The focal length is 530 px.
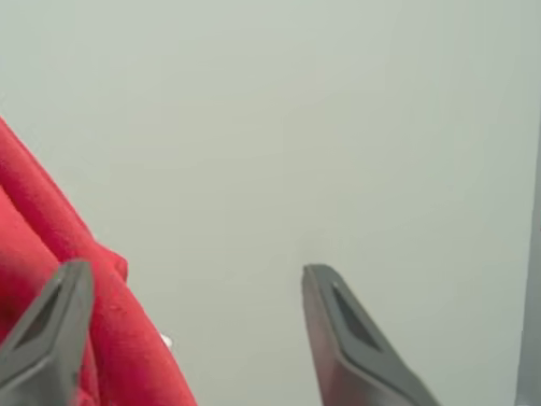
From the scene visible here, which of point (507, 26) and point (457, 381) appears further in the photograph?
point (457, 381)

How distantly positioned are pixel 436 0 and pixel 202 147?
12.26 inches

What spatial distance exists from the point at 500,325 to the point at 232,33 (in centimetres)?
48.4

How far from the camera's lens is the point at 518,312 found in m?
0.684

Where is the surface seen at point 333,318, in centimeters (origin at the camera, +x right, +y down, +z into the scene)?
(1.1, 2.1, 9.6)

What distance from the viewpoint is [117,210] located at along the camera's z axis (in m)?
0.719

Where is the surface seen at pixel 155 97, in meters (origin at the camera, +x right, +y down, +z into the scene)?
(-0.149, -0.137, 0.681)

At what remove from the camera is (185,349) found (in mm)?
747

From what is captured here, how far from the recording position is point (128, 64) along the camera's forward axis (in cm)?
67.6

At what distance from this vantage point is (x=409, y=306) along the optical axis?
698 mm

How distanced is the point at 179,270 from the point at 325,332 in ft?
2.135

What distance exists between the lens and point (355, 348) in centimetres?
8.8

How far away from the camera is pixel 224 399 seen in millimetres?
757

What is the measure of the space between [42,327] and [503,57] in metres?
0.642

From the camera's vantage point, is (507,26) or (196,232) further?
(196,232)

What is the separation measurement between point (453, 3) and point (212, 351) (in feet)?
1.726

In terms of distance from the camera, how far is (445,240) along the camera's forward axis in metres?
0.677

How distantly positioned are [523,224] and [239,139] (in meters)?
0.347

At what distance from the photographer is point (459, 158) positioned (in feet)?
2.157

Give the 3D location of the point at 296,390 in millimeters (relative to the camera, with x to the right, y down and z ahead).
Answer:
(36, 263, 740)
